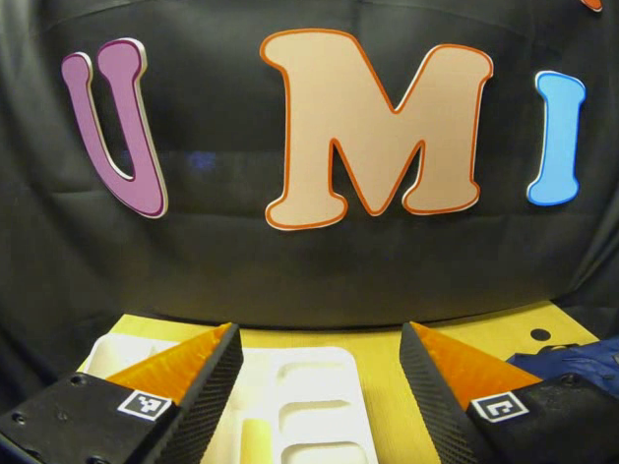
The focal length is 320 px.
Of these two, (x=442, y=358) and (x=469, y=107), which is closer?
(x=442, y=358)

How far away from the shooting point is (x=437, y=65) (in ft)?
1.05

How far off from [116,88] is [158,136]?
0.10 metres

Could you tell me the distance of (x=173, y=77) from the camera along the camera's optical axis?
12.93 inches

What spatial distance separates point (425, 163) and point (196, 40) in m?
0.36

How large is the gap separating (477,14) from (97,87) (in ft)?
1.80

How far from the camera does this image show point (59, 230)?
1.499 feet

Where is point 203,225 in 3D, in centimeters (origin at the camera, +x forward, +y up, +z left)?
(44.0, 0.8, 15.4)

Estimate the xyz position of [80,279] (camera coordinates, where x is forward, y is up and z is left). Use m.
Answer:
(0.510, -0.126, 0.461)

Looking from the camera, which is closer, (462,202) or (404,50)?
(404,50)

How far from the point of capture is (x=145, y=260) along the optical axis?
482mm

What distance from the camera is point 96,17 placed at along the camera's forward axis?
0.27 metres

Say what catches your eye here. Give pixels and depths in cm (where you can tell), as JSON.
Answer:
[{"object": "white bookshelf", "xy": [306, 426], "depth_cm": 33.1}, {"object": "blue schoolbag", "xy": [595, 366]}, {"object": "yellow wooden table", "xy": [400, 435]}]

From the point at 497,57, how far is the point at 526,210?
299mm

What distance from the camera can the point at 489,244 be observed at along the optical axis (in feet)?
1.60

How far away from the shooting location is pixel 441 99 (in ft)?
1.14

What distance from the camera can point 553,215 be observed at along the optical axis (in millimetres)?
463

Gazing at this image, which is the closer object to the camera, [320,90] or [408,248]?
[320,90]
